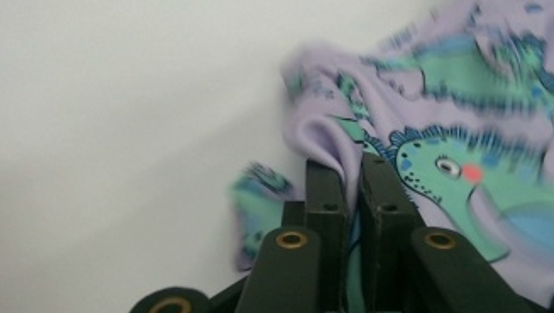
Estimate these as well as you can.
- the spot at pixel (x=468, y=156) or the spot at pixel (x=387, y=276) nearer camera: the spot at pixel (x=387, y=276)
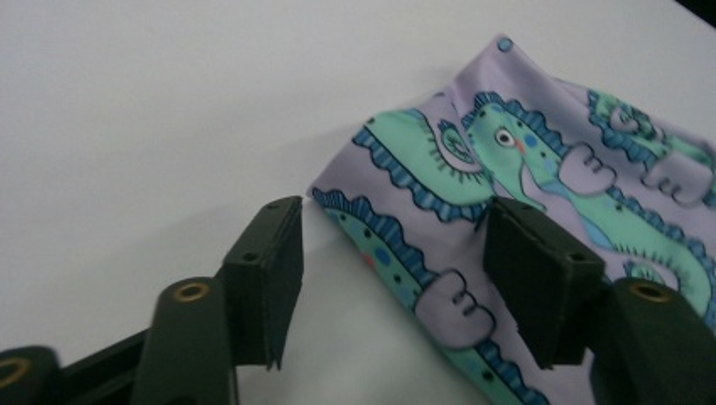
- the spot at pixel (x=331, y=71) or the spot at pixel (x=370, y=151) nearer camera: the spot at pixel (x=370, y=151)
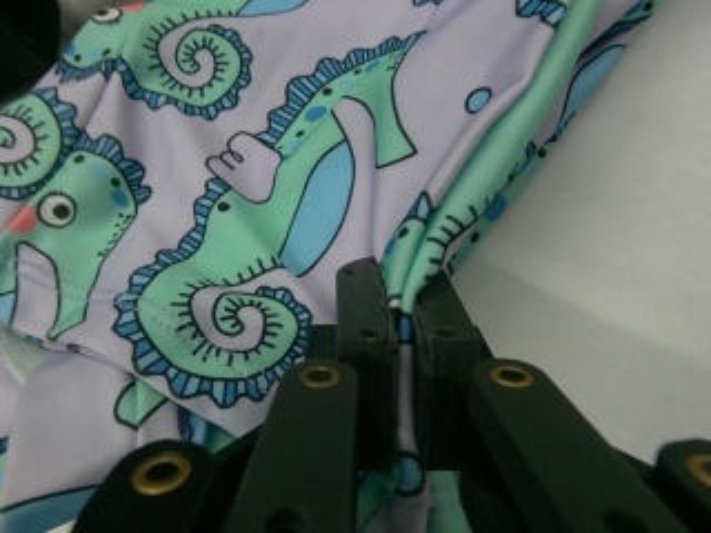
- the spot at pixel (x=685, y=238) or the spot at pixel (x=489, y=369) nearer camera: the spot at pixel (x=489, y=369)
